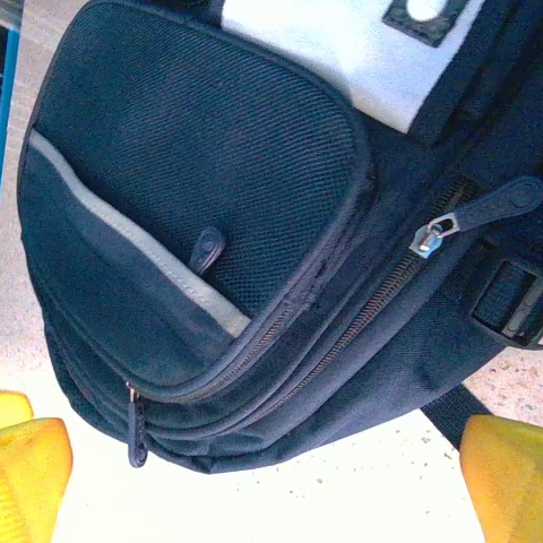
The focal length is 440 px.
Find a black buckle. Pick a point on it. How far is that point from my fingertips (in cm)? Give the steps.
Where the fingertips would meet: pixel (265, 440), depth ≈ 9.3 cm
Black buckle: pixel (519, 302), depth ≈ 16.4 cm
Forward = object depth - fingertip depth = 16.4 - 9.3 = 7.1 cm
Right of the fingertips ≈ 9.6 cm
Down from the fingertips ≈ -2.5 cm
Distance = √(forward² + right² + down²) = √(7.1² + 9.6² + (-2.5)²) = 12.2 cm
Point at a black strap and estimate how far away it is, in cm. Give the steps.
Position in the image: (449, 412)
Opposite edges: (439, 429), (473, 395)
Apparent size = √((473 - 439)² + (429 - 395)²) = 48 px
Physical size ≈ 2.4 cm
Depth = focal length × physical size / apparent size = 440 × 2.4 / 48 = 22.0 cm
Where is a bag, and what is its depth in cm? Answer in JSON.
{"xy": [273, 266], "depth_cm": 17.3}
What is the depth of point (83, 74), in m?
0.266
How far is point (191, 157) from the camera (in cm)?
20.6
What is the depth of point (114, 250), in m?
0.224
